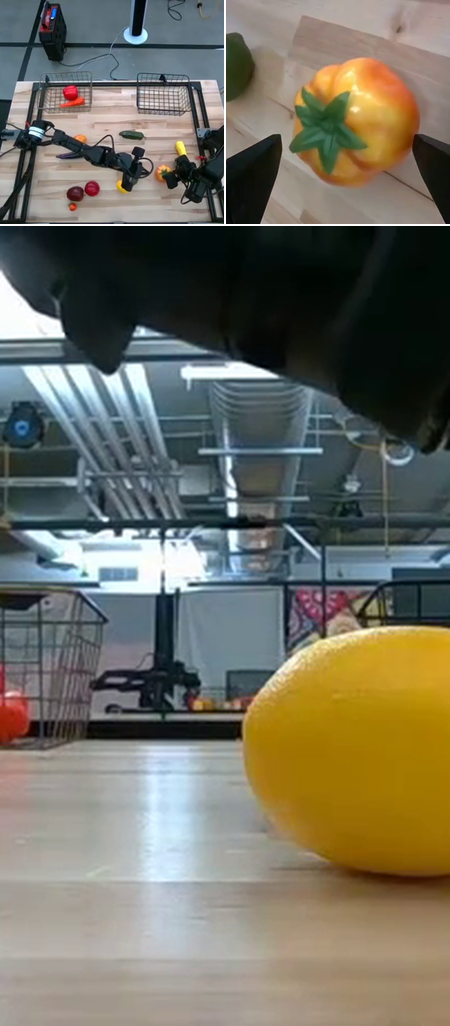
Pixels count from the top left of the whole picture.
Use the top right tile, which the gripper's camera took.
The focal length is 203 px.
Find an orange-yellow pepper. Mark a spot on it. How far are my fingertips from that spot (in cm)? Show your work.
Where the fingertips would meet: pixel (352, 145), depth ≈ 10.9 cm
Orange-yellow pepper: pixel (352, 118), depth ≈ 10.3 cm
Forward = object depth − fingertip depth = 10.3 − 10.9 = -0.6 cm
Right of the fingertips ≈ -0.1 cm
Down from the fingertips ≈ -1.5 cm
Straight-line distance = √(forward² + right² + down²) = √((-0.6)² + (-0.1)² + (-1.5)²) = 1.6 cm
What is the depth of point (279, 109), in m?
0.204
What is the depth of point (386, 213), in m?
0.155
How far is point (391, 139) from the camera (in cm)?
10.4
